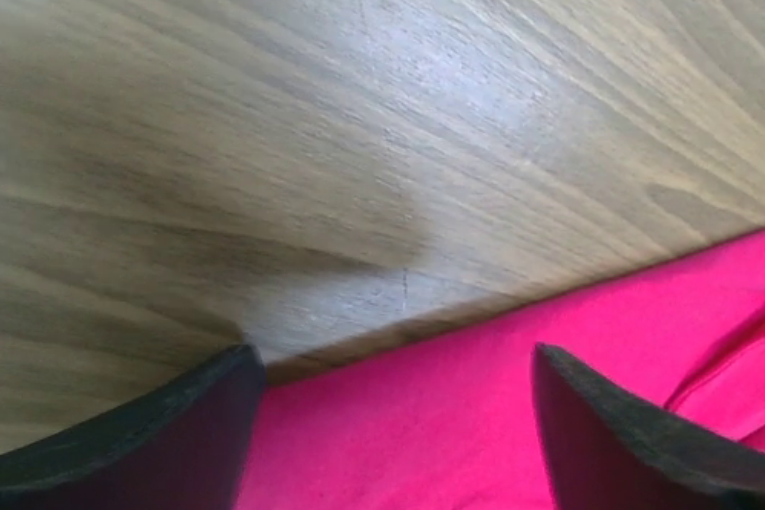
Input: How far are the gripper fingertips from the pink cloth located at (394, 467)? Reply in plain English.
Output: Measured at the fingertips, my distance to the pink cloth located at (394, 467) is 5.6 centimeters.
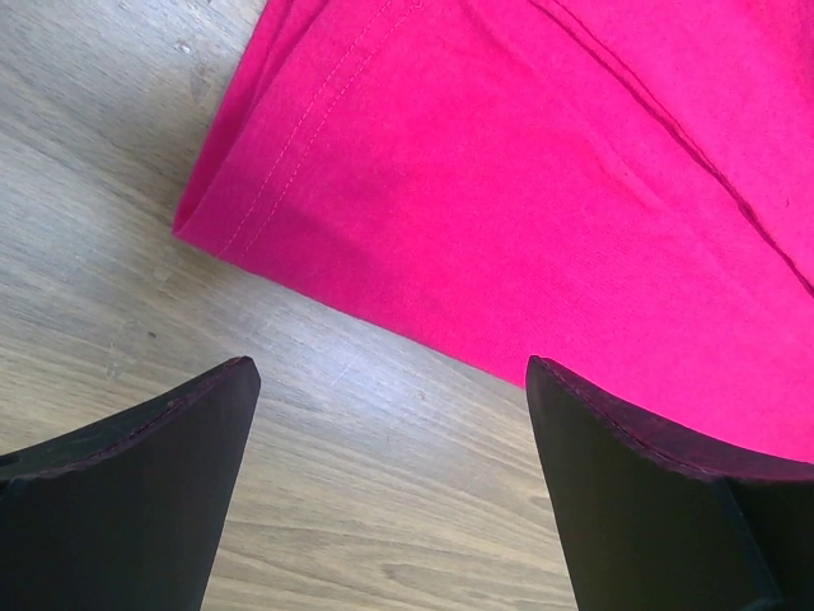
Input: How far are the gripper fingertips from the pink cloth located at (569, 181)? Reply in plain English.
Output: Measured at the fingertips, my distance to the pink cloth located at (569, 181) is 12.3 centimeters.
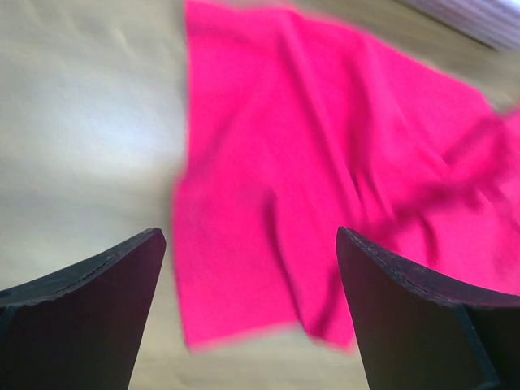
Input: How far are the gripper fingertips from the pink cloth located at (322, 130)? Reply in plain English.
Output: Measured at the fingertips, my distance to the pink cloth located at (322, 130) is 17.1 centimeters.
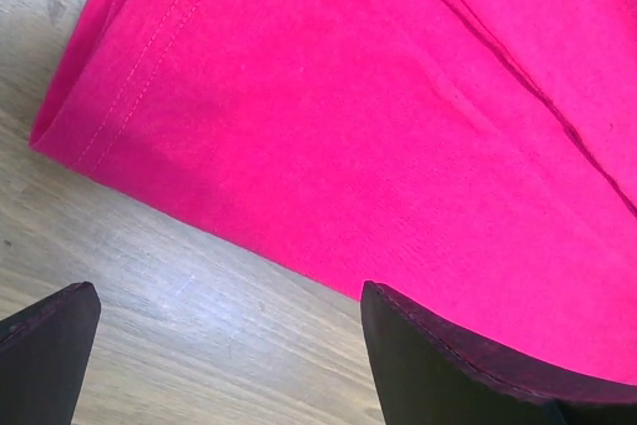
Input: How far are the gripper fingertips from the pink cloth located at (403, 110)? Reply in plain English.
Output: Measured at the fingertips, my distance to the pink cloth located at (403, 110) is 13.1 centimeters.
